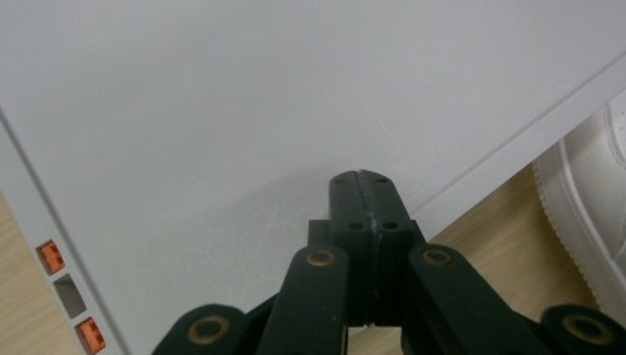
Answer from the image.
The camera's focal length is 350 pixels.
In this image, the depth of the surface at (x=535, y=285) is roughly 0.264 m.
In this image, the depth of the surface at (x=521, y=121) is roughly 0.122 m.
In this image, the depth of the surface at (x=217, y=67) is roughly 0.130 m.
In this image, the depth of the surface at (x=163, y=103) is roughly 0.125 m.
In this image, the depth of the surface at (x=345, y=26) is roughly 0.134 m.
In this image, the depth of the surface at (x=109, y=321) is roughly 0.104 m.
